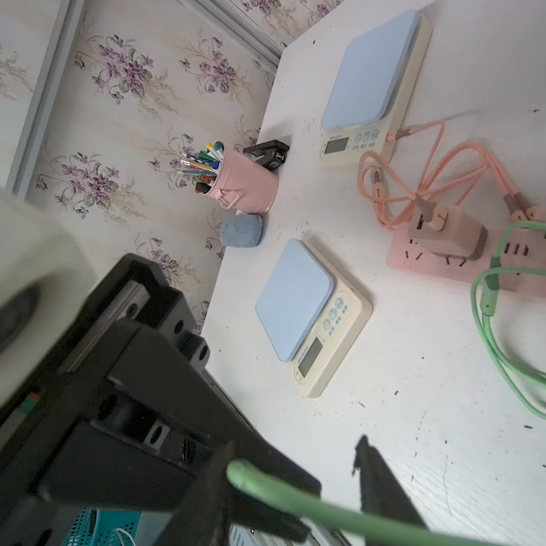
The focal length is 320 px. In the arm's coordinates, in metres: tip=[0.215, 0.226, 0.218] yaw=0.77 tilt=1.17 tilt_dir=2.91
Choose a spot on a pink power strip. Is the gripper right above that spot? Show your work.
Pink power strip: at (406, 258)
Going straight down, the gripper lands at: (541, 452)
Offset right in the image ≈ -0.061 m
Offset up in the image ≈ 0.155 m
Image right, in the arm's axes = (cos(yaw), sin(yaw)) = (cos(0.77), sin(0.77)) = (0.718, 0.696)
Image up, in the arm's axes = (-sin(yaw), cos(yaw)) = (-0.696, 0.718)
Move = offset right * image right + offset up * image up = -0.061 * (0.718, 0.696) + 0.155 * (-0.696, 0.718) = (-0.152, 0.069) m
Target = tip + move = (0.215, 0.226) + (-0.152, 0.069) = (0.063, 0.295) m
Length of the move = sqrt((-0.152)^2 + 0.069^2) = 0.167 m
Lined up (within 0.02 m)? 0.167 >= 0.02, so no
